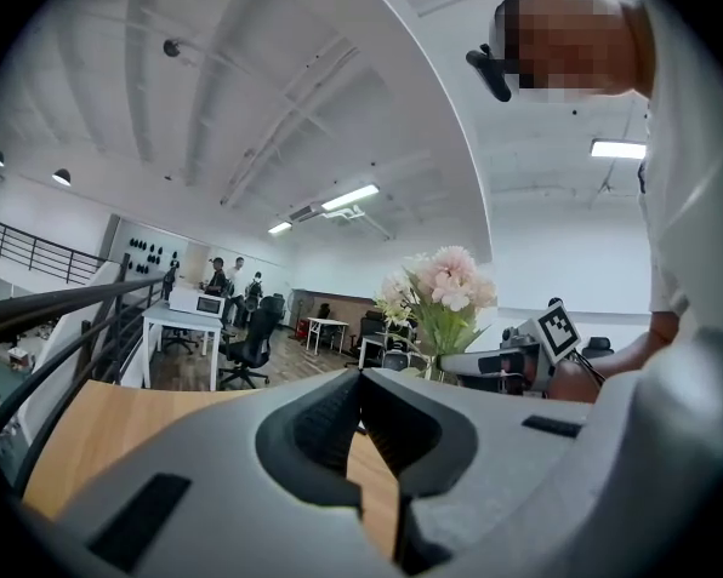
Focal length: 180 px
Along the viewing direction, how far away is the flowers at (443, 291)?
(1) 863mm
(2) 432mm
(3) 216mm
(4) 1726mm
3
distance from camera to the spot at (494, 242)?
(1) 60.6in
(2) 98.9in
2
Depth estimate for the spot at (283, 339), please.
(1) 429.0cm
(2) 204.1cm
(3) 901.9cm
1
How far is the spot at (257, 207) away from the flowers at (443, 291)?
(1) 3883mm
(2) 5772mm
2
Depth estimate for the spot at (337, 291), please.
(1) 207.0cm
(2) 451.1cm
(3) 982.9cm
2
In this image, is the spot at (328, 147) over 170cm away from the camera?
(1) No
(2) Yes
2
